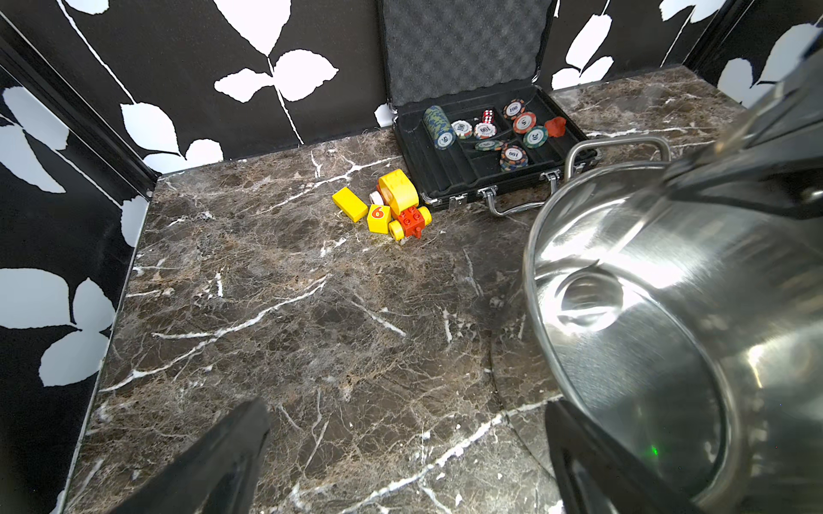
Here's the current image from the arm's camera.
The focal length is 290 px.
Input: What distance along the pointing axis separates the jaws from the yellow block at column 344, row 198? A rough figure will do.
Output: 0.38 m ahead.
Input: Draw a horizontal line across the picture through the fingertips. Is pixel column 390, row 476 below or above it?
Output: Pixel column 390, row 476 appears below the fingertips in the picture.
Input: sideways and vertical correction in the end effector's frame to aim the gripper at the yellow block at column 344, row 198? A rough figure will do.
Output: Shift 0.10 m to the left and 0.05 m down.
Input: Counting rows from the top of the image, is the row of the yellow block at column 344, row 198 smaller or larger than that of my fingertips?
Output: The row number is smaller for the yellow block at column 344, row 198.
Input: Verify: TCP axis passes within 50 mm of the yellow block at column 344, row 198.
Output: no
